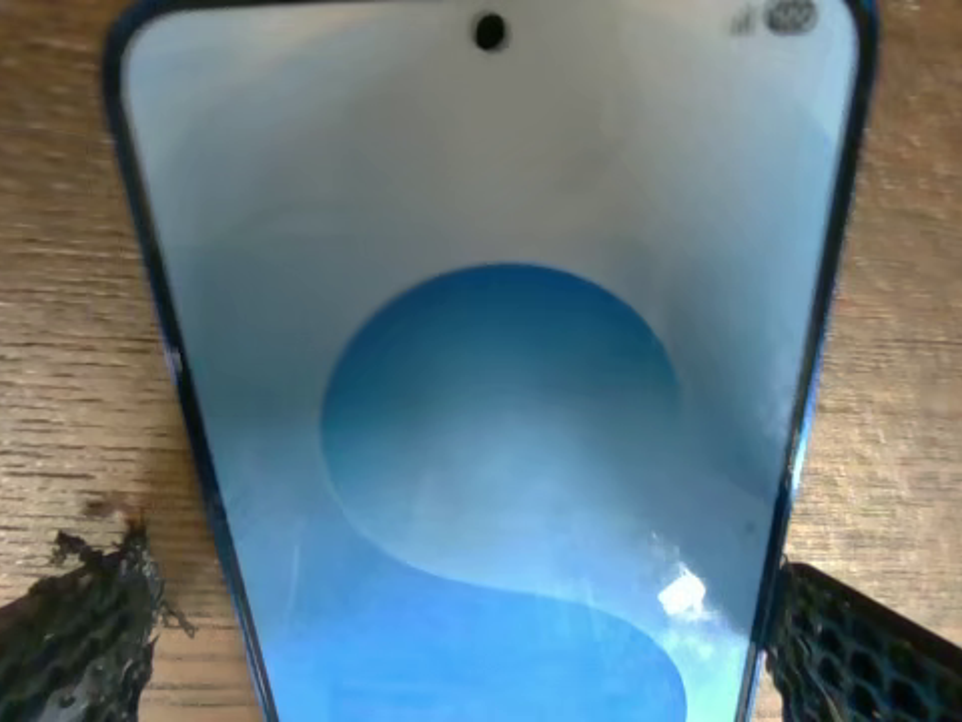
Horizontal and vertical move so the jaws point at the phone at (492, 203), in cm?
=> 0 cm to the right / 6 cm up
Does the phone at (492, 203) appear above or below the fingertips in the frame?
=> above
